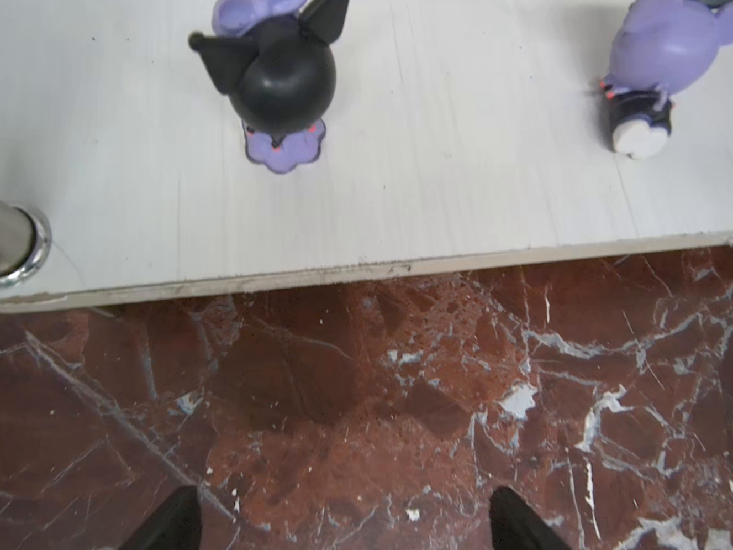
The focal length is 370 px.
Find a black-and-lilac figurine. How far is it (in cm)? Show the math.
Pixel: (268, 59)
Edges: (189, 45), (335, 74)
Apparent size = sqrt((335 - 189)**2 + (74 - 45)**2) = 149 px
Real size ~ 4.3 cm
Depth = focal length * real size / apparent size = 370 * 4.3 / 149 = 10.7 cm
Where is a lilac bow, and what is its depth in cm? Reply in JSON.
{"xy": [238, 11], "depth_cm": 10.7}
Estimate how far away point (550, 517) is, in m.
0.186
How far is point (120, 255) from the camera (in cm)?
13.9
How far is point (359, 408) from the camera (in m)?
0.193
